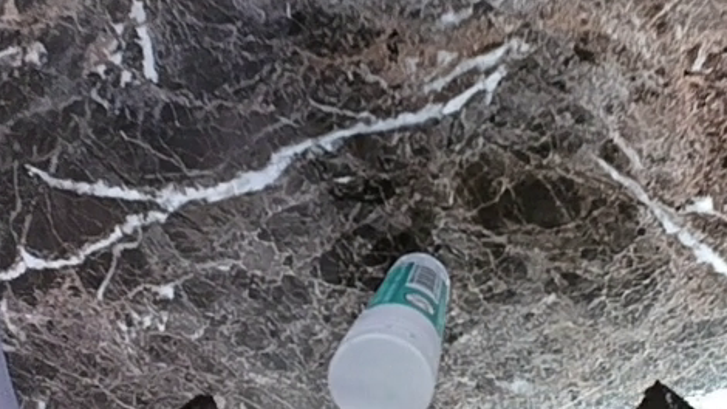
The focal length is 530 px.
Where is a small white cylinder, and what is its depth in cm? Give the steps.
Location: (387, 360)
Opposite edges: (348, 332), (439, 348)
Size in pixels = √((439 - 348)² + (348 - 332)²) = 92 px
Physical size ≈ 2.0 cm
Distance from the camera = focal length · physical size / size in pixels = 530 · 2.0 / 92 = 11.5 cm
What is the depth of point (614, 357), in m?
0.185
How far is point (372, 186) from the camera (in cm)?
19.5
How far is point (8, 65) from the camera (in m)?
0.215
